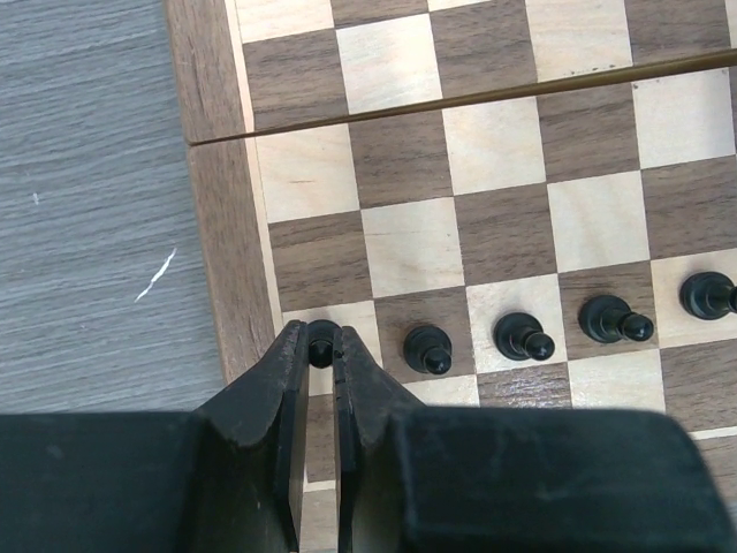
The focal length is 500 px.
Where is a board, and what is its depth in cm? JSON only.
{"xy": [283, 62], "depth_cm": 16.1}
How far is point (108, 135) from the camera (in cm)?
19.0
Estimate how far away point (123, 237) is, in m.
0.192
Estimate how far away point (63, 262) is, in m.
0.193
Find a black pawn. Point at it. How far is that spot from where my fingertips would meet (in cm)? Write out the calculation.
Where the fingertips would meet: at (317, 339), depth: about 14.9 cm
Black pawn: at (711, 298), depth: about 15.4 cm
Ahead = object depth - fingertip depth = 15.4 - 14.9 = 0.5 cm
Right of the fingertips: about 12.3 cm
Down from the fingertips: about -1.2 cm
Straight-line distance = sqrt(ahead^2 + right^2 + down^2) = sqrt(0.5^2 + 12.3^2 + (-1.2)^2) = 12.4 cm
